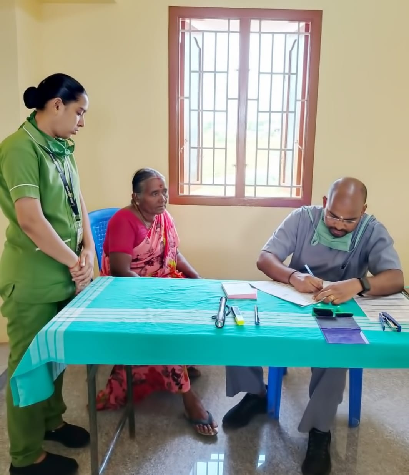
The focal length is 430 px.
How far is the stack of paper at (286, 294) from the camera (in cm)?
163.8
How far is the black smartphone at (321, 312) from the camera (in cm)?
140.3
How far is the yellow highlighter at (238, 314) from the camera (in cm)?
137.5
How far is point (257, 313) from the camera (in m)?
1.36
